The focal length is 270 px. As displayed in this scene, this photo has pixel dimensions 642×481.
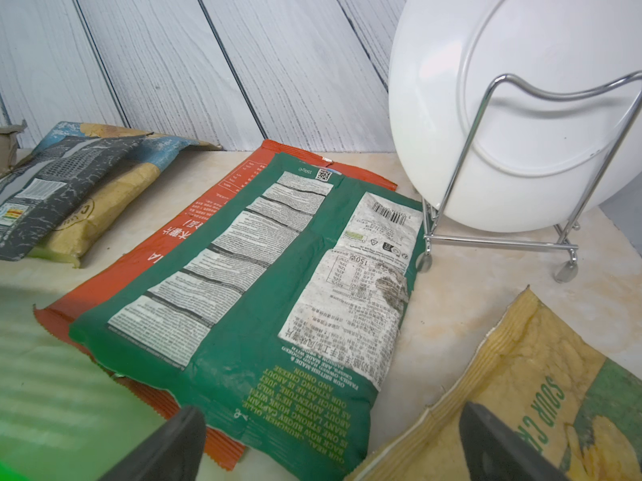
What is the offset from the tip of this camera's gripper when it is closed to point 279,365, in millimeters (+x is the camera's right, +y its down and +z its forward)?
(-29, 13, 65)

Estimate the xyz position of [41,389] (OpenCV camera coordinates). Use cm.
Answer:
(-18.4, 9.2, 18.2)

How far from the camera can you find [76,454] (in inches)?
6.10

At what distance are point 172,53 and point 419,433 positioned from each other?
0.463 m

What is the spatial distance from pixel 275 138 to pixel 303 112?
0.055m

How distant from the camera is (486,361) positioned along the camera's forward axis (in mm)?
158

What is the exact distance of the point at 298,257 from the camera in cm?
21.3

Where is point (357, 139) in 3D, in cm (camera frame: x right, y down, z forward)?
(5.1, -12.7, 37.2)

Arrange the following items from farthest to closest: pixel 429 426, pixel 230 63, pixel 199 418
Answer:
pixel 230 63
pixel 429 426
pixel 199 418

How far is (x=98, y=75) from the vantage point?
0.400 meters

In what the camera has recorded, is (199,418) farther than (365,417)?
No

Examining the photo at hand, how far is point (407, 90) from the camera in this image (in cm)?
18.4

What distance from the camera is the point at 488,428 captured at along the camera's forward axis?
0.238 ft

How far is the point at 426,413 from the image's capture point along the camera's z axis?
5.61 inches

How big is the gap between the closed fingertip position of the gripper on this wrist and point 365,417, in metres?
0.071

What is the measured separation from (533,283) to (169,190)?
382 mm

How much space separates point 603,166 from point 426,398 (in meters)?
0.179

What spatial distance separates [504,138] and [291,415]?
0.675ft

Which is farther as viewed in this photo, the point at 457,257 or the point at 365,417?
the point at 457,257

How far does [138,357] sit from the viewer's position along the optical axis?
16.4 centimetres

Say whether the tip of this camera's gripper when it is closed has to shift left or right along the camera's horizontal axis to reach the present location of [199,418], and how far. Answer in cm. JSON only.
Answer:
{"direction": "left", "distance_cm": 4.5}

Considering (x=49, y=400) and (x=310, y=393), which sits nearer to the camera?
(x=310, y=393)

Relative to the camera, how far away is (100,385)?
182mm

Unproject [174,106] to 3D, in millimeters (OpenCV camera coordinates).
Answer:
(-205, -175, 402)

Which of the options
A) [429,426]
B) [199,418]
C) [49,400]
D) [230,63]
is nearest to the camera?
[199,418]

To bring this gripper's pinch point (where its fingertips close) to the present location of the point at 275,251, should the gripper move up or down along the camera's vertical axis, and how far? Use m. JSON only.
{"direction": "up", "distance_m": 0.046}

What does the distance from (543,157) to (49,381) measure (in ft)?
1.174
